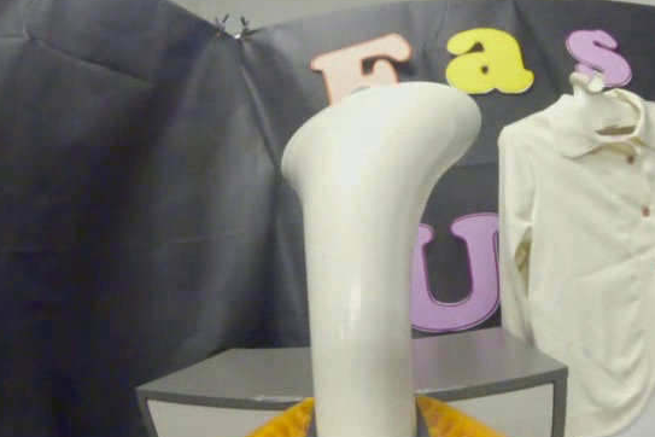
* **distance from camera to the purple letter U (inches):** 34.4
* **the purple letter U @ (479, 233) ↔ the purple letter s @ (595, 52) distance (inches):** 28.7
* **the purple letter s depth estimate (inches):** 35.8
